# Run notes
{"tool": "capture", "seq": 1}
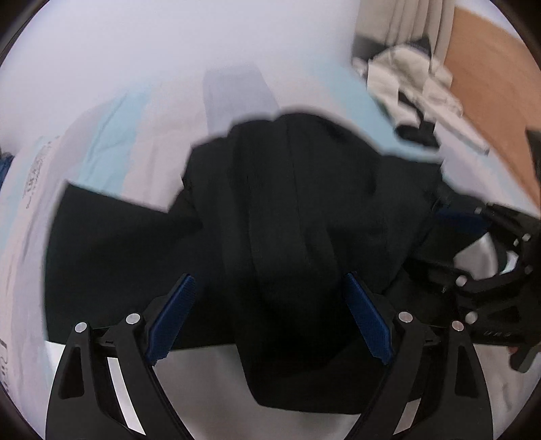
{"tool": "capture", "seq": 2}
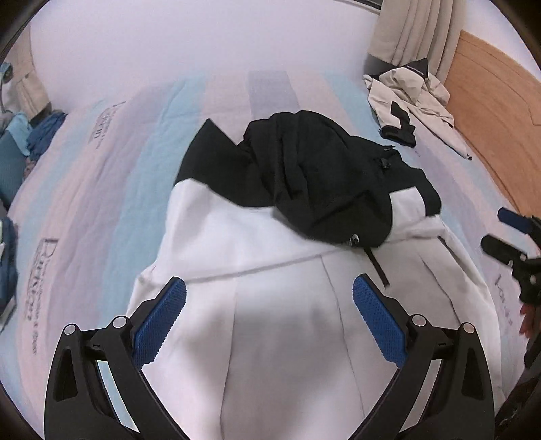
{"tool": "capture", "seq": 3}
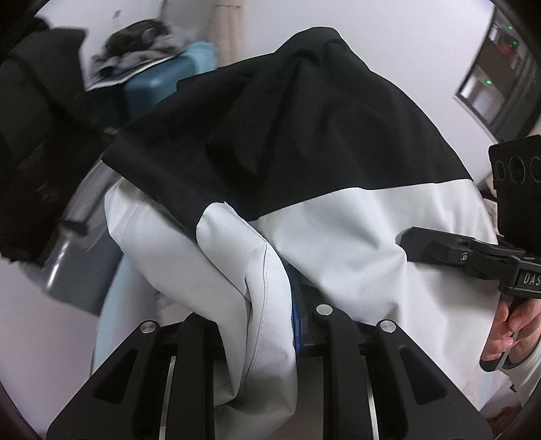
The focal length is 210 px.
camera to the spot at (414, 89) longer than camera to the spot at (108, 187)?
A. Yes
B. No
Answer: A.
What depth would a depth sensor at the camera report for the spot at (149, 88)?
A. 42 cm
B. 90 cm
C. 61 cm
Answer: A.
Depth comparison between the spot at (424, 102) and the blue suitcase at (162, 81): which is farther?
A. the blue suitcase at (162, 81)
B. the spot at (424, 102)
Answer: B.
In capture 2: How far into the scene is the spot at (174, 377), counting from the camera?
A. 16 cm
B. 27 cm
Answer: A.
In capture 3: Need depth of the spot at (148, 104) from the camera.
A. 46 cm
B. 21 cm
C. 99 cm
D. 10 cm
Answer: A.
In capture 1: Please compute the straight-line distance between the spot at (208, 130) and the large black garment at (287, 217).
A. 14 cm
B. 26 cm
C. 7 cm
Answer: B.
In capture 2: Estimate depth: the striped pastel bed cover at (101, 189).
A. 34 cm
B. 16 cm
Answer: A.
